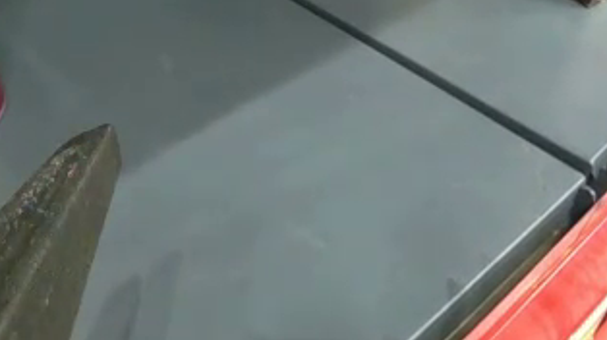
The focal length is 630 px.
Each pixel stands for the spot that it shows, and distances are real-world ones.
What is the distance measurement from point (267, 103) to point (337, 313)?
0.329 feet

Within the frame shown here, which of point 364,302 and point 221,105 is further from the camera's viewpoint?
point 221,105

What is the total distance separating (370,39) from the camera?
0.294 metres

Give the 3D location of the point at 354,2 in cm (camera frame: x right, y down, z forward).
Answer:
(2.5, -8.1, 31.2)

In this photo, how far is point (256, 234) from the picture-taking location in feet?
0.709

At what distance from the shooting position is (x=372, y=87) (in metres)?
0.270

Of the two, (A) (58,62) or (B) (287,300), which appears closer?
(B) (287,300)

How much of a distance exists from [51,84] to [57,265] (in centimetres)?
19.2

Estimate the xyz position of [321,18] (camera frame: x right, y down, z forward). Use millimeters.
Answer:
(9, -72, 305)

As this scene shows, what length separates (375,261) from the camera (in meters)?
0.209

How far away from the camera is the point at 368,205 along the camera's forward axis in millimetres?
225

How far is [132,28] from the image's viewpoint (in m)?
0.294

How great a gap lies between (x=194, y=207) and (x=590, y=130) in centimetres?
15.9

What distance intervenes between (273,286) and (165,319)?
1.37 inches

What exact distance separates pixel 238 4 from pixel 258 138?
0.091m

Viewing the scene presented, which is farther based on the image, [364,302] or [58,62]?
[58,62]

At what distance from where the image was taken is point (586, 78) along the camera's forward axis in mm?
277

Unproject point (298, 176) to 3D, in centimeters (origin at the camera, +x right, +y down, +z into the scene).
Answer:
(-0.1, 0.3, 23.4)

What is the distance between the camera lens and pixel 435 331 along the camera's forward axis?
194 mm

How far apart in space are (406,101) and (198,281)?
0.117 metres

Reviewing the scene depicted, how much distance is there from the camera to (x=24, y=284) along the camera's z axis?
8.5cm
